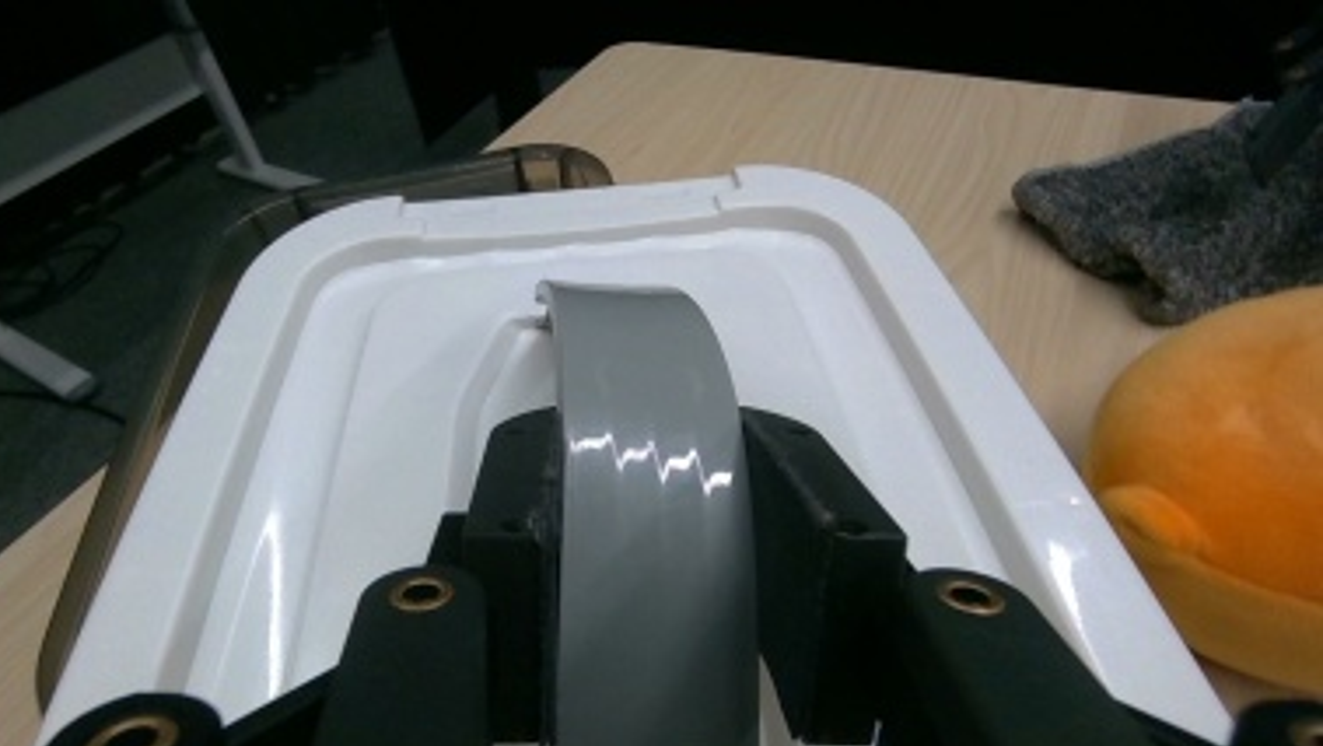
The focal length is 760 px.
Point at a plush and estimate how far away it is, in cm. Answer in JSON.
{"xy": [1202, 467], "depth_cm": 22.7}
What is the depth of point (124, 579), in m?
0.113
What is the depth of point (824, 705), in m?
0.075
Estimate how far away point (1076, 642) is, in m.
0.093
